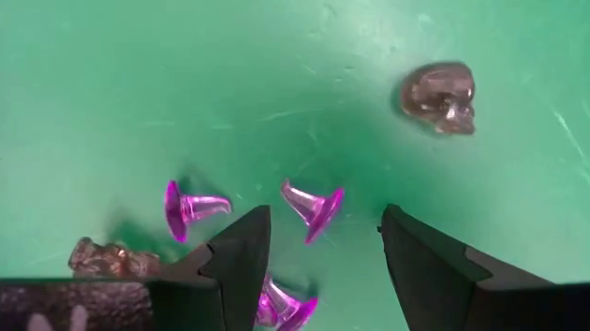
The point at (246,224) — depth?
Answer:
87 mm
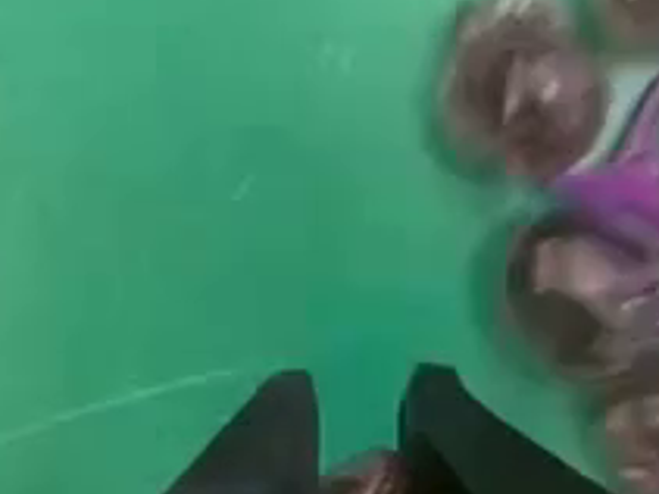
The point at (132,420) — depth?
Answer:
135 mm
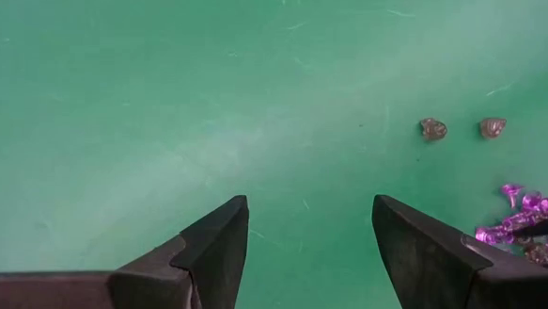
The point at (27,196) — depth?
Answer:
211 mm
